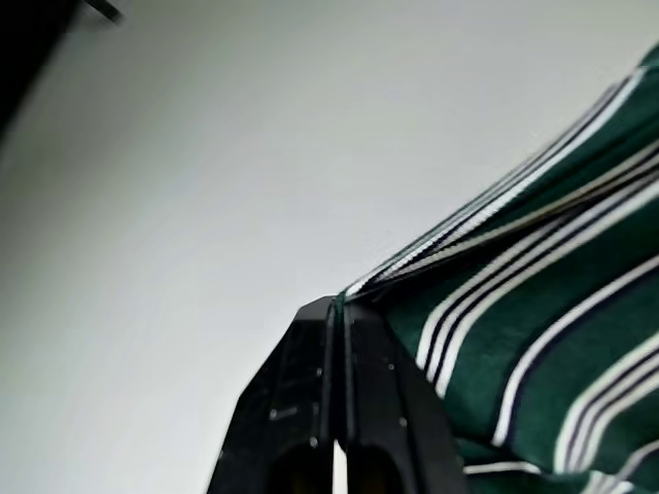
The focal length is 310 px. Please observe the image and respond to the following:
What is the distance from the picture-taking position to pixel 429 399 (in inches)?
2.30

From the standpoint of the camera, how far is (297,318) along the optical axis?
0.247 ft

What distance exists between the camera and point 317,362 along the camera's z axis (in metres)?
0.06

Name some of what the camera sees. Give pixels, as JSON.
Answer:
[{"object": "T-shirt", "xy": [534, 341]}]

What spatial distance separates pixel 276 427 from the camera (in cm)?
5.4

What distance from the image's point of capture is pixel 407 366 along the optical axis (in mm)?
63
